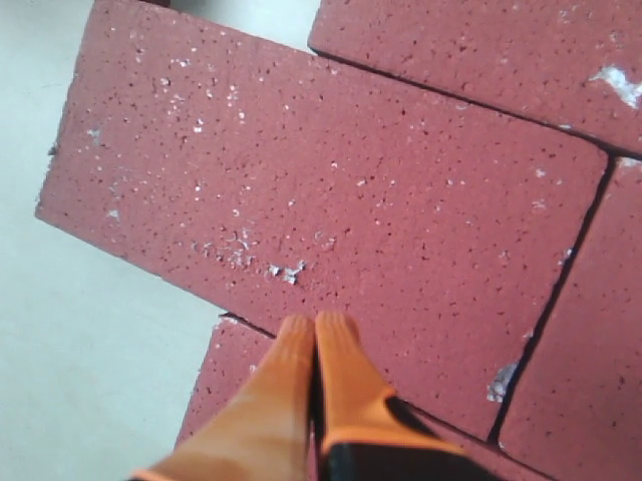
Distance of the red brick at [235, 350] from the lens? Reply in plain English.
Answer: It's roughly 22.2 centimeters from the lens.
